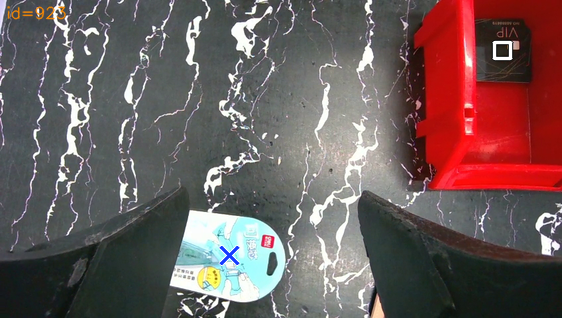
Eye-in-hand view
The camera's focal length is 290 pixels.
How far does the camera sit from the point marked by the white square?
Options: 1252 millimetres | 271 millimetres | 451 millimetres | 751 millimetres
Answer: 271 millimetres
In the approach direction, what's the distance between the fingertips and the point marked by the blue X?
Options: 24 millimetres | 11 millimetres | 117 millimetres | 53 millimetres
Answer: 24 millimetres
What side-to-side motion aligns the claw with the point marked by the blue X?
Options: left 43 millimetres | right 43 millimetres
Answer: left 43 millimetres
